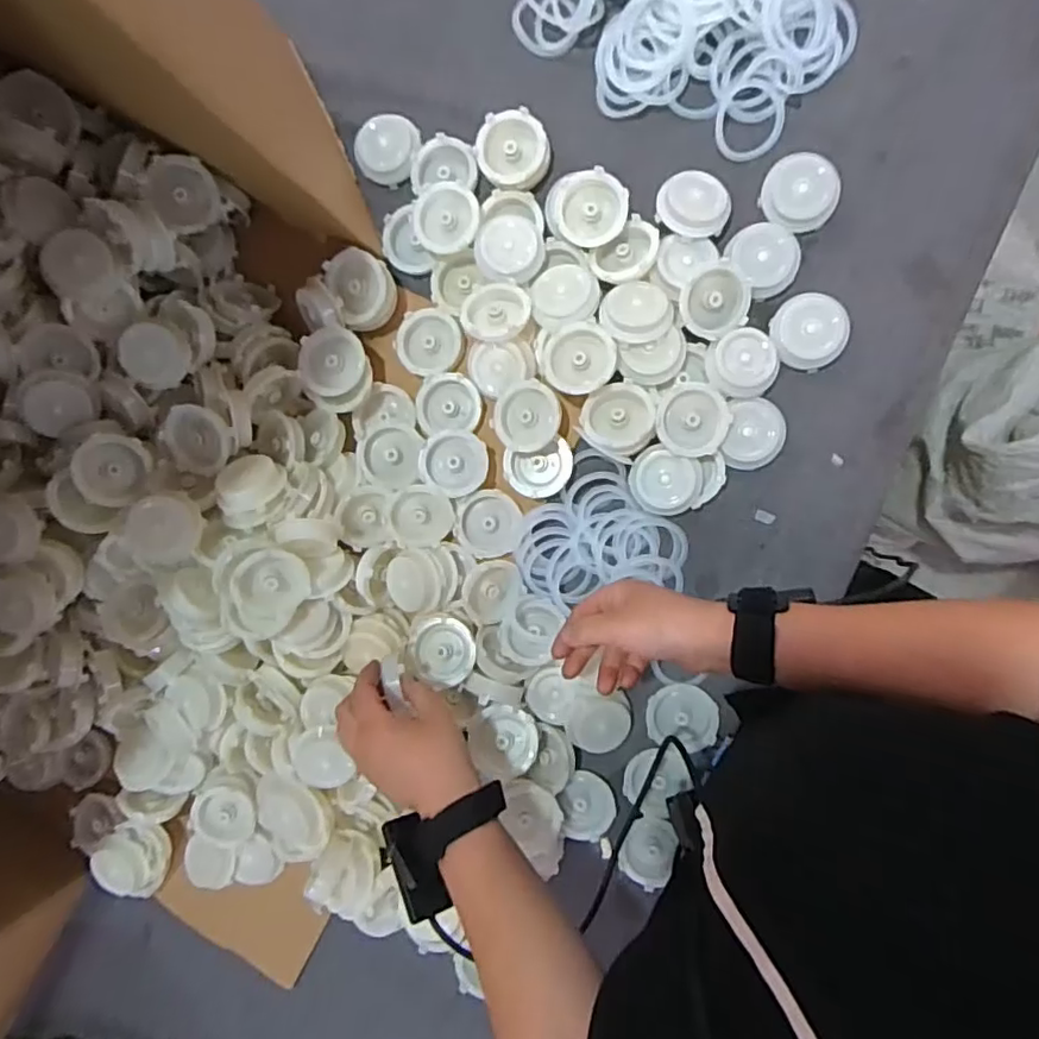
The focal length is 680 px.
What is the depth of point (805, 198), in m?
0.526
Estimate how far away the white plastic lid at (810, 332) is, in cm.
53.7
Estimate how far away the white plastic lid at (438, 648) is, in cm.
58.0
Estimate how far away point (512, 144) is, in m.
0.560
